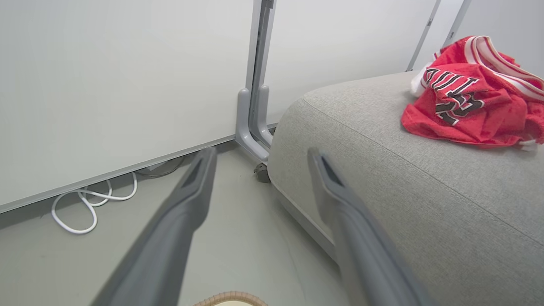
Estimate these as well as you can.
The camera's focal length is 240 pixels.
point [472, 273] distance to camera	29.3 centimeters
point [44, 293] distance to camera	44.5 centimeters
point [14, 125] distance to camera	42.7 centimeters
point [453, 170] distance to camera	32.8 centimeters
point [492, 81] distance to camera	35.3 centimeters
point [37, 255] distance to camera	49.6 centimeters
